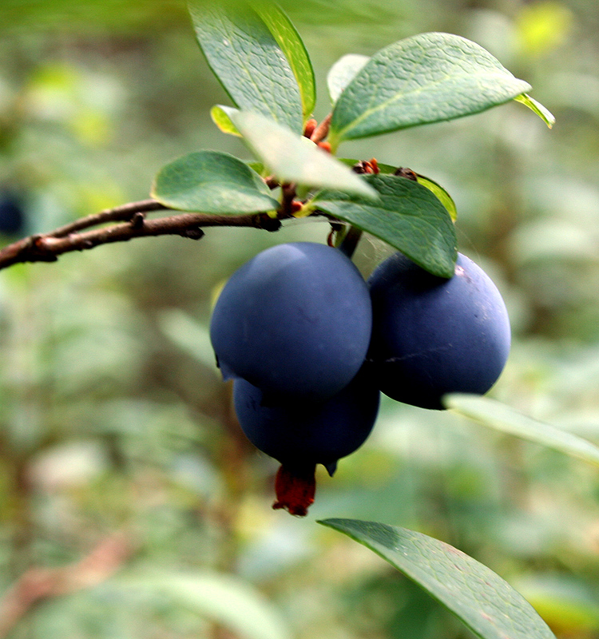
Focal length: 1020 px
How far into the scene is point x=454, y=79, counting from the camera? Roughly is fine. 60 millimetres
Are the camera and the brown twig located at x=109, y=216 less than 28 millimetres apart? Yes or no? no
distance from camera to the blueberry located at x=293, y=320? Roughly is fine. 57 millimetres
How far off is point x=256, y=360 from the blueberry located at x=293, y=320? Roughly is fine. 3 millimetres
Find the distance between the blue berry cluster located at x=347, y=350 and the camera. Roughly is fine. 58 millimetres
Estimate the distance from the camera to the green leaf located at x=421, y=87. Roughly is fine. 60 millimetres
